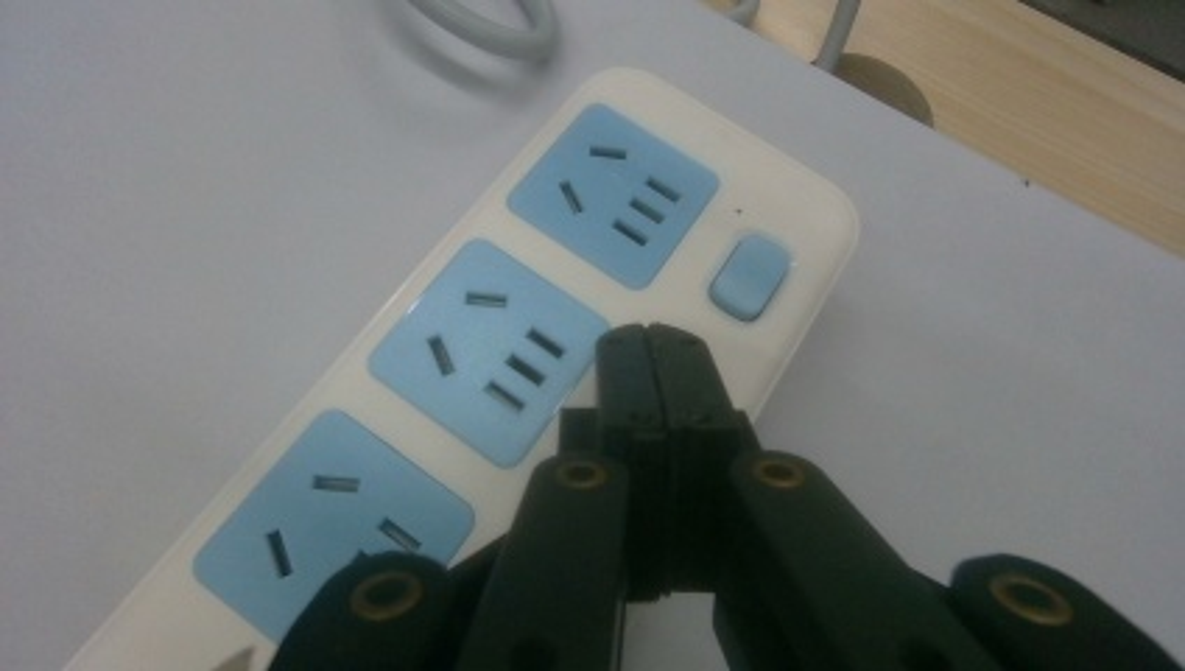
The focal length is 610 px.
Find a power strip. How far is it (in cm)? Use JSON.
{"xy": [652, 219], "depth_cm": 12.6}
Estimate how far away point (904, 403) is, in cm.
14.9
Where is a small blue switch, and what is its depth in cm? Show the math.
Pixel: (747, 283)
Edges: (726, 260), (775, 293)
Span in the image = √((775 − 726)² + (293 − 260)²) = 59 px
Actual span ≈ 1.2 cm
Depth = focal length × actual span / span in the image = 610 × 1.2 / 59 = 12.4 cm
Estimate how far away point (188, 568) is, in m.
0.10
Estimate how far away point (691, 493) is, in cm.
7.7
